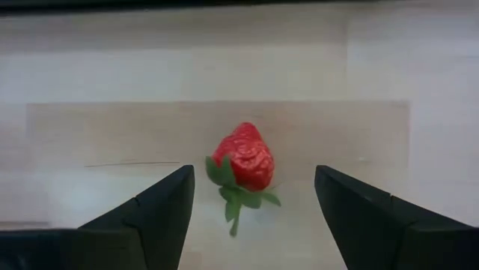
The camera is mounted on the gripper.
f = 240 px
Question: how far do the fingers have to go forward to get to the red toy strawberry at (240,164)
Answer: Estimated 0.2 in.

